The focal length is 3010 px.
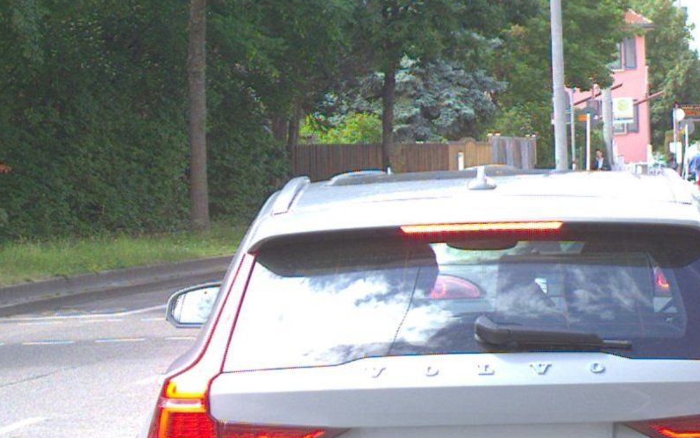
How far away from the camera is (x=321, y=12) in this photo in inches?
2345

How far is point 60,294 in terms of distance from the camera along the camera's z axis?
124 feet

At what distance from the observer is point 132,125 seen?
5670 centimetres

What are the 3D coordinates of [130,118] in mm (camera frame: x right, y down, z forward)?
(-4124, -1866, 56465)

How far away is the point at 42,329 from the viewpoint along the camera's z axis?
31865mm

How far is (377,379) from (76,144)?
48730 mm

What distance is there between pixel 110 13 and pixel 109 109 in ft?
13.2

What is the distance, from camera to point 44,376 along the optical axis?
2439 cm

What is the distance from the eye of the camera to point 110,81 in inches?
2172

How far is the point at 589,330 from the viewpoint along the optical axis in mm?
8774

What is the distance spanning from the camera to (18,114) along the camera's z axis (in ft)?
172

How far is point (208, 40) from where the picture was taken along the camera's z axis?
54984 mm

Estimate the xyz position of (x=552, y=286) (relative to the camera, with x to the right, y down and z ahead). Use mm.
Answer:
(570, 188, 8465)

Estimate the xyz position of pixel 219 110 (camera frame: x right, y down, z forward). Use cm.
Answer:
(-221, -184, 5104)
